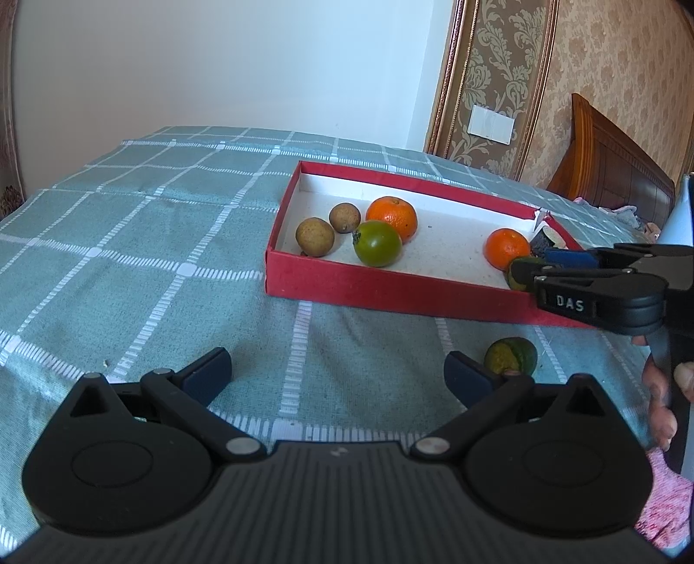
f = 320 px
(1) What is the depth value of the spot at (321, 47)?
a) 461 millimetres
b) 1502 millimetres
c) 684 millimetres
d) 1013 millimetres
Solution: c)
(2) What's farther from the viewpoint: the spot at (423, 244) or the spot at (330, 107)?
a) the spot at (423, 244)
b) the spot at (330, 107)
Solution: b)
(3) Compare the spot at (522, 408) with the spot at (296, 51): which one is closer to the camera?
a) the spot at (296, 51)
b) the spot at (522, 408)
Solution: b)
